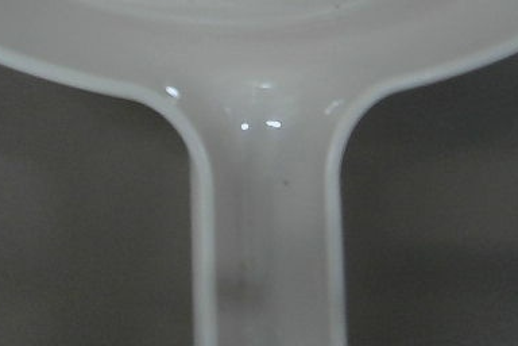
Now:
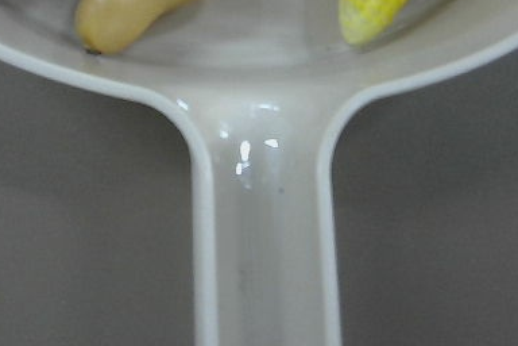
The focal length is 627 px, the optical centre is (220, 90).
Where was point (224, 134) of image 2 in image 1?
moved
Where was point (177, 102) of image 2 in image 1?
moved
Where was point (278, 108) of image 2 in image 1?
moved
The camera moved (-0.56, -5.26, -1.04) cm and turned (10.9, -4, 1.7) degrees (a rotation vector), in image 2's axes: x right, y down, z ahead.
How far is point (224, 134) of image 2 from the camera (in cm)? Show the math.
In image 1: it moved, so can't triangulate
Depth by eye ≈ 14.5 cm
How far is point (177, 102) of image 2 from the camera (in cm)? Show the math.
In image 1: it moved, so can't triangulate
Depth by eye ≈ 14.1 cm
